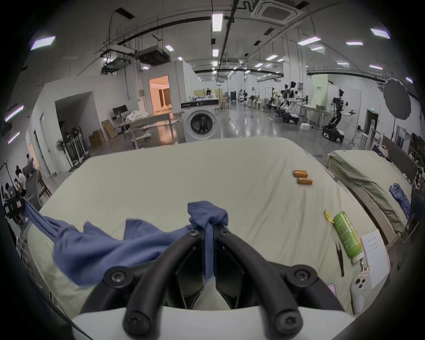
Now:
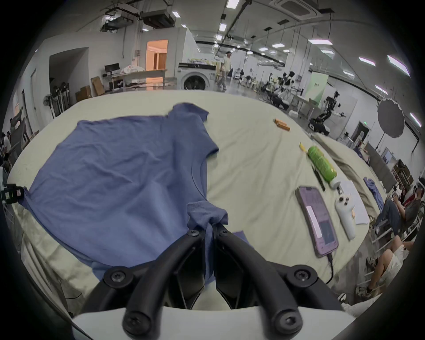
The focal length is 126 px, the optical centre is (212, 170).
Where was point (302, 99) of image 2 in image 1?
[309, 107]
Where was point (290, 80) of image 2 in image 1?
[293, 91]
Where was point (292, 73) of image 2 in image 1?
[293, 83]
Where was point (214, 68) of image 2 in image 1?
[216, 101]
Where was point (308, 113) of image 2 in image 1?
[318, 120]
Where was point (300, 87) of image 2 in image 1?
[304, 96]
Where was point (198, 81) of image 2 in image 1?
[204, 117]
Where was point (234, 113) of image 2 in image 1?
[246, 182]
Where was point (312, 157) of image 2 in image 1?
[337, 228]
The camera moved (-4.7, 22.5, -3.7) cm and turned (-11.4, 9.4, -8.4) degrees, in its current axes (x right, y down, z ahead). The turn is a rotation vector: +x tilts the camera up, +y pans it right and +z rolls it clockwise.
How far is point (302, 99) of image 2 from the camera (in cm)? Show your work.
Match in image 1: (309, 107)
Lens distortion: too large to triangulate
Depth by eye ≈ 337.0 cm
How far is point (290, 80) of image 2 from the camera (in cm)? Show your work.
Match in image 1: (293, 91)
Lens distortion: too large to triangulate
Depth by eye ≈ 308.7 cm
